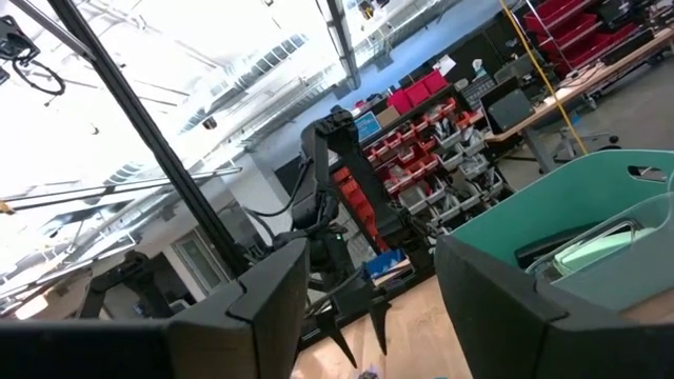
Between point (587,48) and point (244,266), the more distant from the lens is point (587,48).
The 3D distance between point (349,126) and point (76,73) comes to three hundred seventeen centimetres.
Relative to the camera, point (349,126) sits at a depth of seventy-three centimetres.
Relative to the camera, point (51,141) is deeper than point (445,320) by two hundred sixty-eight centimetres.
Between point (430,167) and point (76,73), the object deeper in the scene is point (76,73).
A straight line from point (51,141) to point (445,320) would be four hundred four centimetres long.
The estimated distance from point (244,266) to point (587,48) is four hundred thirty-five centimetres.
